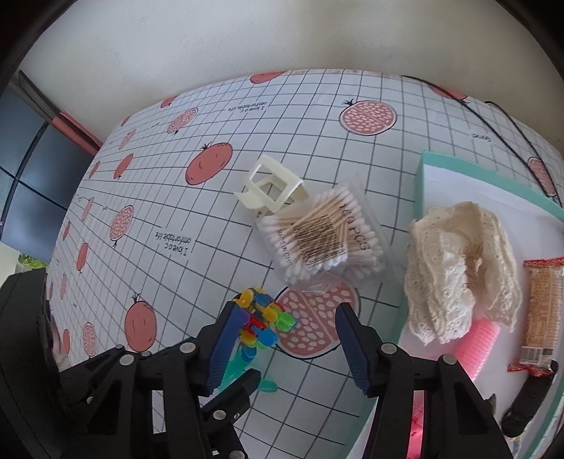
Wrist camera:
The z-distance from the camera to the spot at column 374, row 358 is 7.1 cm.
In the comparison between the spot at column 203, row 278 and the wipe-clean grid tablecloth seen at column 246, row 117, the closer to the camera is the spot at column 203, row 278.
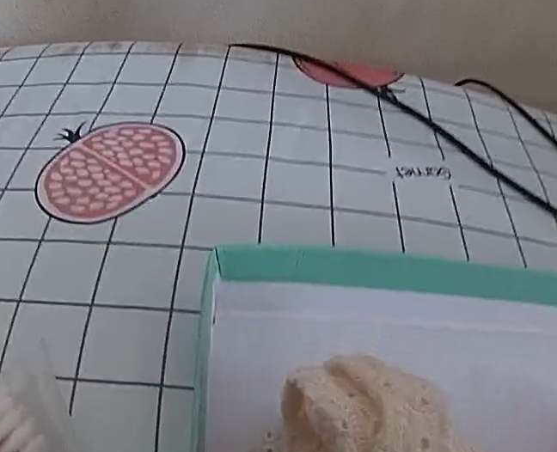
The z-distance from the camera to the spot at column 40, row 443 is 12.0 cm.
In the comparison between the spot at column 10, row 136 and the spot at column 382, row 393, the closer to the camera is the spot at column 382, row 393.
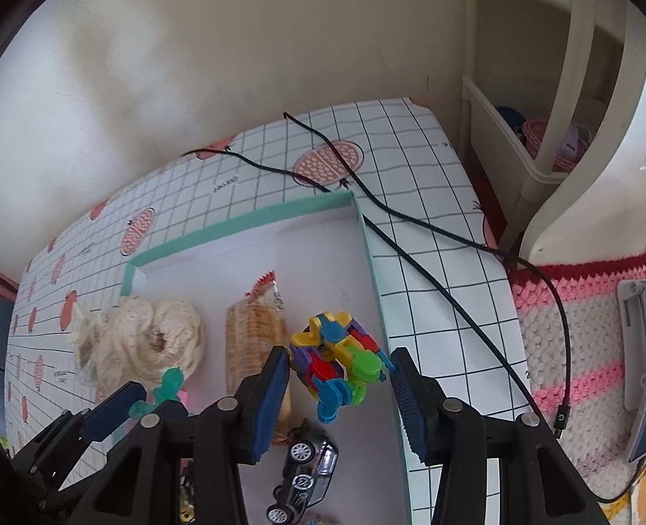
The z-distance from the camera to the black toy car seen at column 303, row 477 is 10.5 cm.
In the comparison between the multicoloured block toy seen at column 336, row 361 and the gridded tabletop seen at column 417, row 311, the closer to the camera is the multicoloured block toy.
